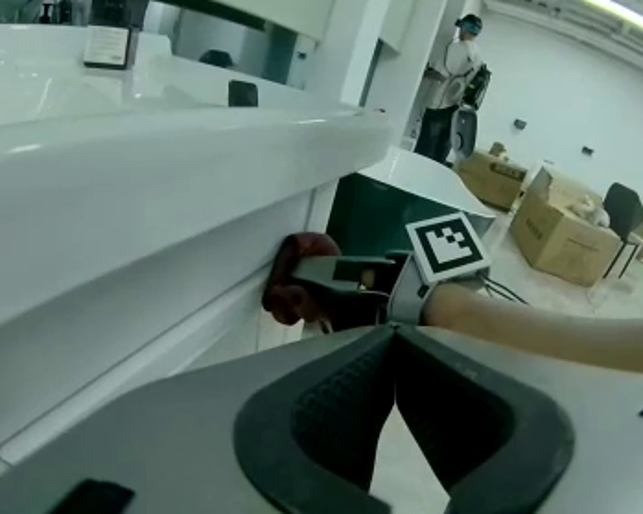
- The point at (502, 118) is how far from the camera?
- roughly 297.6 centimetres
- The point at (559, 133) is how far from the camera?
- roughly 266.9 centimetres
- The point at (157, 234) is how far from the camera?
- roughly 10.1 centimetres
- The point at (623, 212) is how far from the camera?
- roughly 136.1 centimetres
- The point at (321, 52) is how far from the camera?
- roughly 101.4 centimetres
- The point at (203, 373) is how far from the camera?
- roughly 8.6 centimetres
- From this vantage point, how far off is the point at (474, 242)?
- roughly 23.6 centimetres
